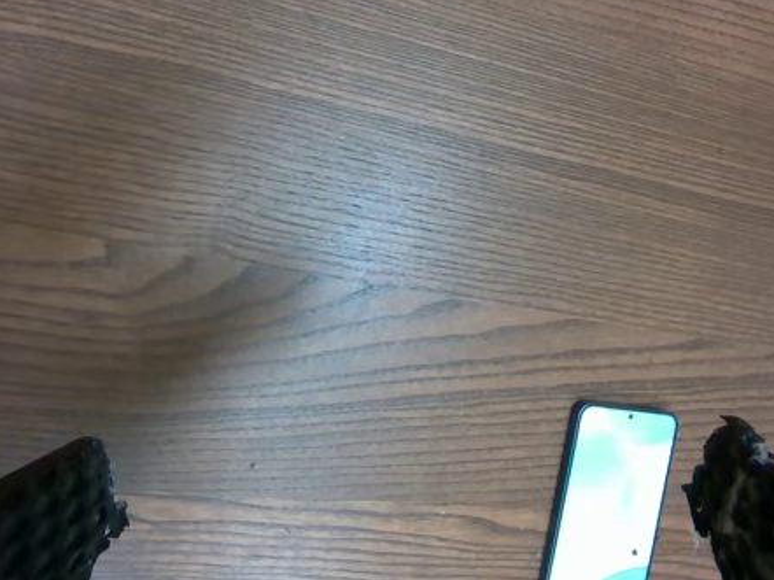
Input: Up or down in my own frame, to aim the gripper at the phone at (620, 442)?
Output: down
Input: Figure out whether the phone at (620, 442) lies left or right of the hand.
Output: right
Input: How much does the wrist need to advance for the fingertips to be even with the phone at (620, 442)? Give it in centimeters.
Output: 20.0
